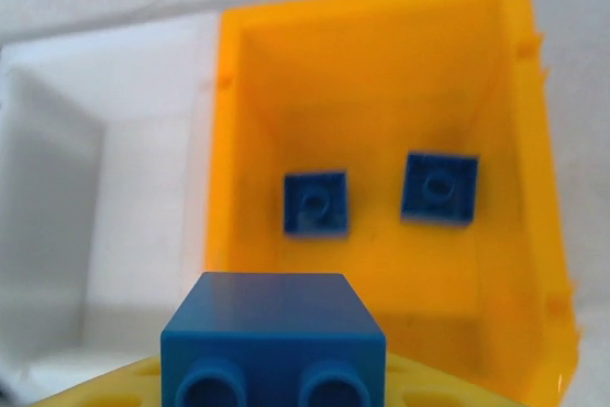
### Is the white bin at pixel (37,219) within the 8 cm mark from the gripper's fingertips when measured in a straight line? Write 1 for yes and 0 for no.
0

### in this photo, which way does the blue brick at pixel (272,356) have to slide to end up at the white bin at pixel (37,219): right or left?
left

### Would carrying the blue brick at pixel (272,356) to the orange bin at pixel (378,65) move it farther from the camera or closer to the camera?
farther

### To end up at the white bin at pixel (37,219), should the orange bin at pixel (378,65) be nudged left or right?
left

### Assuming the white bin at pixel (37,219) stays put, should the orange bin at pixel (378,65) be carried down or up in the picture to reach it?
down

